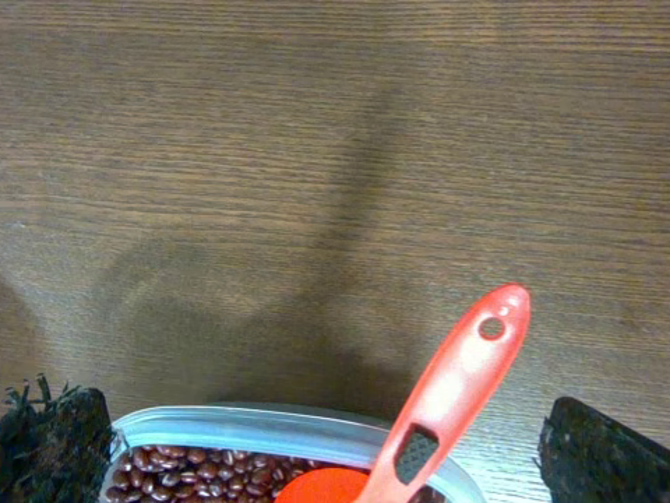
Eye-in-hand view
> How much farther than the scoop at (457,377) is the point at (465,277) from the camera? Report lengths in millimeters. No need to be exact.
89 mm
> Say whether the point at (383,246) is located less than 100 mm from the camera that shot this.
No
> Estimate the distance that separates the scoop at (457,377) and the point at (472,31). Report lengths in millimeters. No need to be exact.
170 mm
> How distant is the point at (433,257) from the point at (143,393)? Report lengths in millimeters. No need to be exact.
166 mm
